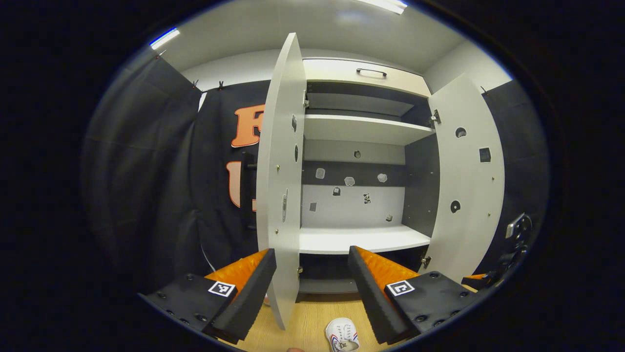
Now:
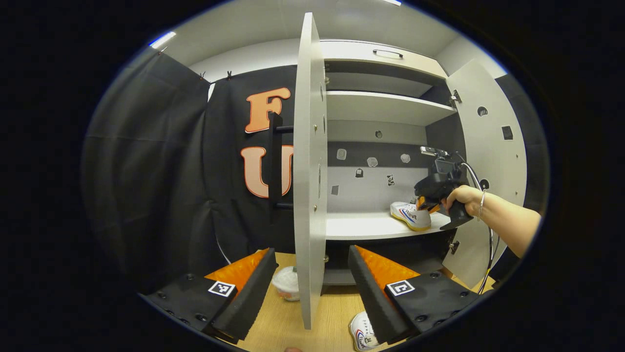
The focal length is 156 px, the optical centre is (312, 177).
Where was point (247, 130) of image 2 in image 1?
[233, 144]
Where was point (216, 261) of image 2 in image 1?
[201, 267]
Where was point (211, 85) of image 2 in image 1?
[203, 94]
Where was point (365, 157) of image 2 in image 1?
[343, 176]
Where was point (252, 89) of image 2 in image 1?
[241, 102]
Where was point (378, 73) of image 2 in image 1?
[360, 94]
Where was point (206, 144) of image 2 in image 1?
[194, 155]
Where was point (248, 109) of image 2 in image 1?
[236, 123]
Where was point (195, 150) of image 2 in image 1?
[183, 160]
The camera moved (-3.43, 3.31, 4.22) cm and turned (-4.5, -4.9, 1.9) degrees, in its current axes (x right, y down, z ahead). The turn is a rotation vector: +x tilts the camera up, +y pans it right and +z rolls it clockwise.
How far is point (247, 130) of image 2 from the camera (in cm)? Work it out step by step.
Same point in image 1: (233, 144)
Lens distortion: too large to triangulate
Estimated depth ≈ 83.1 cm
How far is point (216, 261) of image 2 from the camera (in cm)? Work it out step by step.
Same point in image 1: (201, 267)
Lens distortion: too large to triangulate
Estimated depth ≈ 78.2 cm
